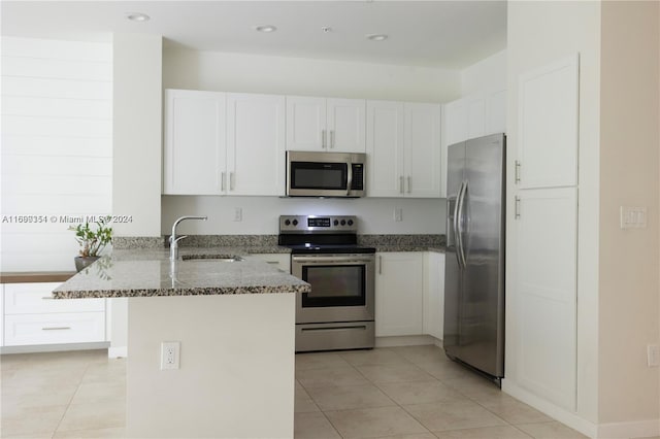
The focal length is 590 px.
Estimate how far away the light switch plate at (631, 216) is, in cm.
310.4
